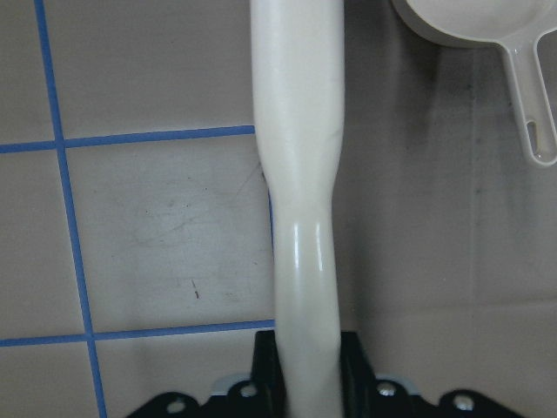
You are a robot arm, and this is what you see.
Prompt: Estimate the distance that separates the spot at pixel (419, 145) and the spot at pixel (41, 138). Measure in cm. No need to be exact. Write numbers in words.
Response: Forty-three centimetres.

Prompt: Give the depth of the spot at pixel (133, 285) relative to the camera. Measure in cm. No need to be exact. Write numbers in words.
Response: Forty-eight centimetres.

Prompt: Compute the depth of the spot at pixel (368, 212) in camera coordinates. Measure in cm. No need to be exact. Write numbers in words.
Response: Forty-eight centimetres.

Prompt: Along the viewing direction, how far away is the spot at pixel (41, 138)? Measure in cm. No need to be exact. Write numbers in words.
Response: Forty-five centimetres.

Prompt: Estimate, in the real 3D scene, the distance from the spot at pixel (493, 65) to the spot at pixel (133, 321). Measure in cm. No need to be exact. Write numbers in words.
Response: Fifty-one centimetres.

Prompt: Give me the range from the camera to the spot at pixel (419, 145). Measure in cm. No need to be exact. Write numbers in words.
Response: Forty-seven centimetres.

